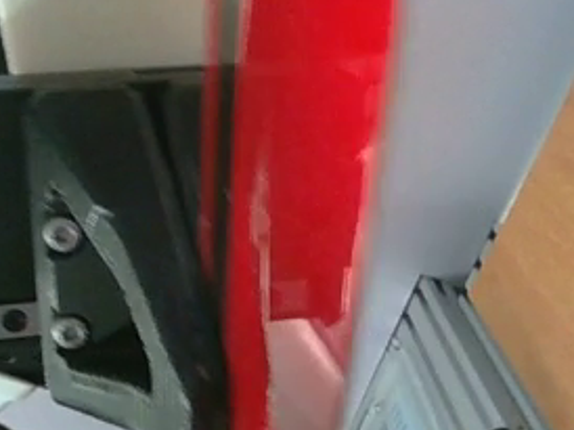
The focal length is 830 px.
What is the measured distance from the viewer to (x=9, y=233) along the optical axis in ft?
0.56

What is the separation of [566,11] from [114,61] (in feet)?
2.00

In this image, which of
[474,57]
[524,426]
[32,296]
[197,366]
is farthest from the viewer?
[474,57]

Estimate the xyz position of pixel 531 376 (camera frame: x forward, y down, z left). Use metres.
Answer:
(0.611, 0.117, -0.173)

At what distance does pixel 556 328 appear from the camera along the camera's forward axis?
0.60 m

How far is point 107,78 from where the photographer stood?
6.16 inches

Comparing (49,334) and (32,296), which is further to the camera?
(32,296)

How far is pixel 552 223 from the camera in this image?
637mm

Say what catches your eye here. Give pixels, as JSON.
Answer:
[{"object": "card", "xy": [306, 168]}]

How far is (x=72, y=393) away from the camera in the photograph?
0.499ft

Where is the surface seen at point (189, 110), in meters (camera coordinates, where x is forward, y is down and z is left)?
(0.147, -0.019, 0.018)

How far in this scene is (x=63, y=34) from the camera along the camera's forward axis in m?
0.16

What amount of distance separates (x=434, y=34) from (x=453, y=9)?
2.4 centimetres

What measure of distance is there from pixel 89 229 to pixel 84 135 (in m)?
0.02

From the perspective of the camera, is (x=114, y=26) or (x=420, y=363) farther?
(x=420, y=363)

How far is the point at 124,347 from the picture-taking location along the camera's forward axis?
0.16 meters

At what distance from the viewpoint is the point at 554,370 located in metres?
0.59
